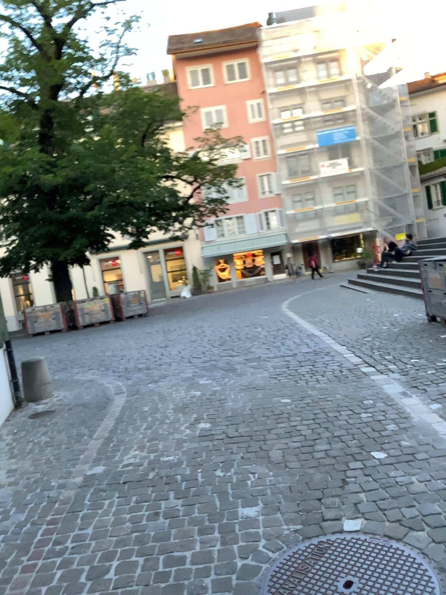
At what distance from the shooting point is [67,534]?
266 cm

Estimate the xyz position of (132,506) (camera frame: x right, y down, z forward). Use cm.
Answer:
(-52, 124, 287)

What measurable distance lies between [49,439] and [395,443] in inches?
108

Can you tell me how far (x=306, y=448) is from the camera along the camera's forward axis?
3.39 m

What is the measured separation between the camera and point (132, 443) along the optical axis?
3.86 m

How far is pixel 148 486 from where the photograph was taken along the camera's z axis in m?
3.11

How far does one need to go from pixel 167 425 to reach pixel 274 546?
2.00 m

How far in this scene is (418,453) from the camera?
3.07 metres

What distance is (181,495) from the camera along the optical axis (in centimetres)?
293

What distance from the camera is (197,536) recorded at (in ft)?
8.10

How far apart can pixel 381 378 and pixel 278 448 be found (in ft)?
5.85

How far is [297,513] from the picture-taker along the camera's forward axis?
8.41 feet

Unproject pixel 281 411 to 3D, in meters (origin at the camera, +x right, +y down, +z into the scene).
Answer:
(0.50, 1.03, 4.25)

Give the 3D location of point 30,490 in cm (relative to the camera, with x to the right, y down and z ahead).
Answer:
(-125, 130, 325)

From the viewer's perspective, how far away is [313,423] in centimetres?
387
